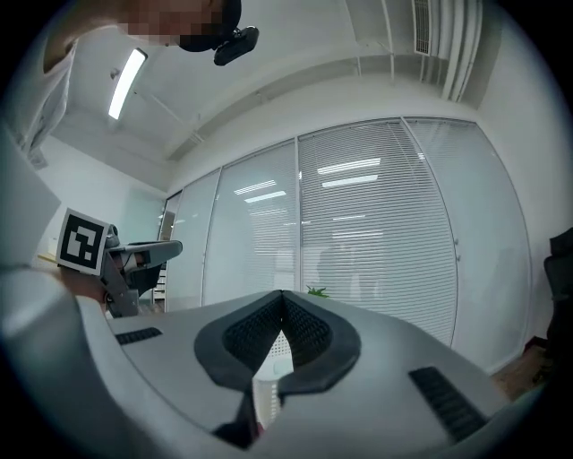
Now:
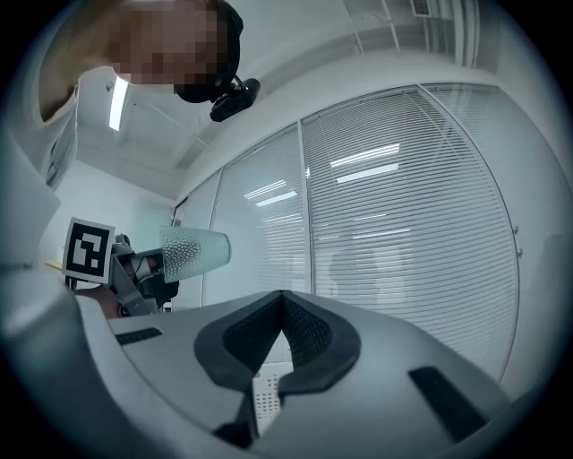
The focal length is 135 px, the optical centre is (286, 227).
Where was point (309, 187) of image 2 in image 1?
[301, 197]
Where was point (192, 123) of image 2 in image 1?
[191, 118]
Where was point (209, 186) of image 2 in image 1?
[208, 183]
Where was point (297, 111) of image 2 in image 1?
[295, 127]
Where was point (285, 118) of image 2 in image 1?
[283, 131]
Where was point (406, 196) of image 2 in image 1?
[370, 210]
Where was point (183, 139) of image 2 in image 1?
[180, 132]
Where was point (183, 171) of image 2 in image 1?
[175, 163]
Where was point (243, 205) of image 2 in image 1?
[244, 205]
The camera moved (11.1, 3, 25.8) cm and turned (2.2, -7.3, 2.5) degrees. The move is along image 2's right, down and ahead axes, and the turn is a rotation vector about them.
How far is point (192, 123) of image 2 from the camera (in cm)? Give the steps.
Match in image 1: (191, 118)
Lens distortion: too large to triangulate
Estimated depth ≈ 177.4 cm
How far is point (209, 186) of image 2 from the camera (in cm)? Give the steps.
Match in image 1: (208, 183)
Lens distortion: too large to triangulate
Estimated depth ≈ 162.6 cm
